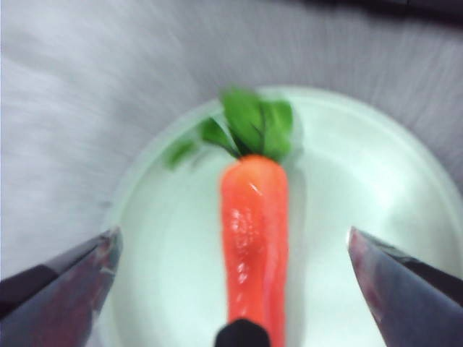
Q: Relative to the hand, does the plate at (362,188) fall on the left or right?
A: Right.
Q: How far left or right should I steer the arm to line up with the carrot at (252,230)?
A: 8mm right.
